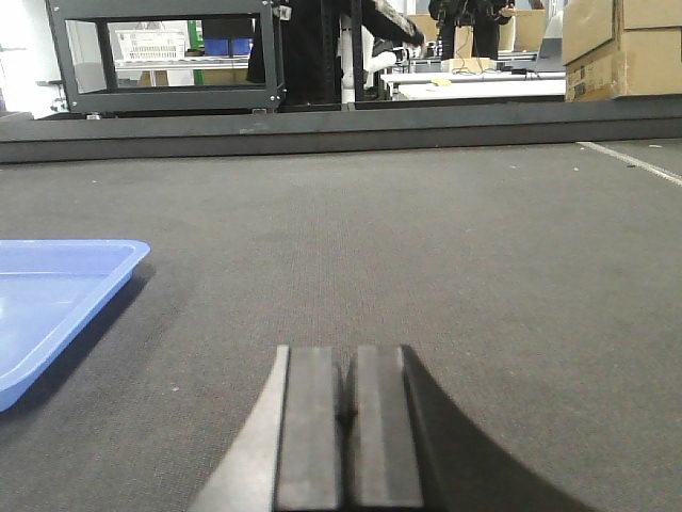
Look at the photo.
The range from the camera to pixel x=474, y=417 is 32.6 centimeters.
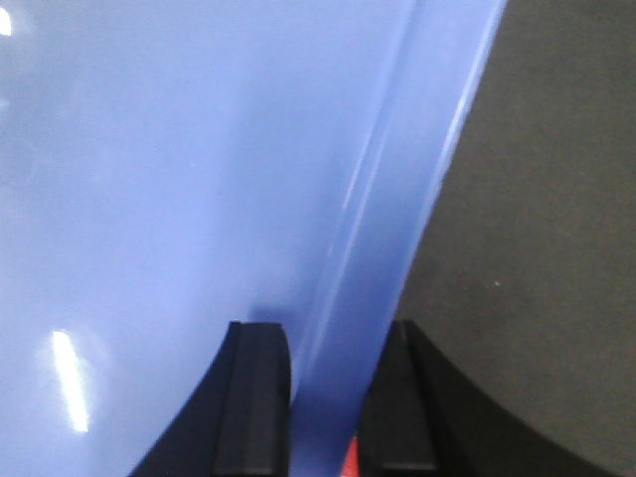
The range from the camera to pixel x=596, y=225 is 38.0 centimeters.
